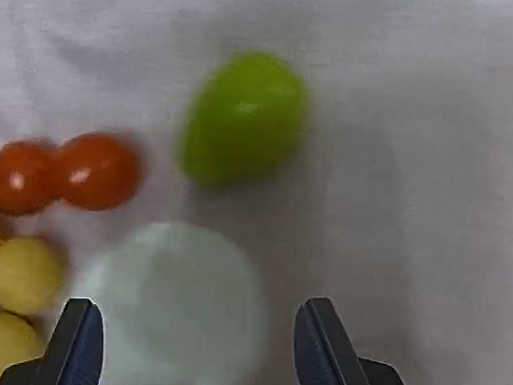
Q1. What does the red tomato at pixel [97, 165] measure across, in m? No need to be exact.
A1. Approx. 0.03 metres

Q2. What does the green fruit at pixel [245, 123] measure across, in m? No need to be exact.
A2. Approx. 0.03 metres

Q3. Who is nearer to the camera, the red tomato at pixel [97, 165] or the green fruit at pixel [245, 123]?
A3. The green fruit

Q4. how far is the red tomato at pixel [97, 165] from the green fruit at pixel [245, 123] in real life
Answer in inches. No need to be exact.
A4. Approx. 2 inches

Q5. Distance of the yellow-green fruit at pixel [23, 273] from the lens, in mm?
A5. Approx. 181 millimetres

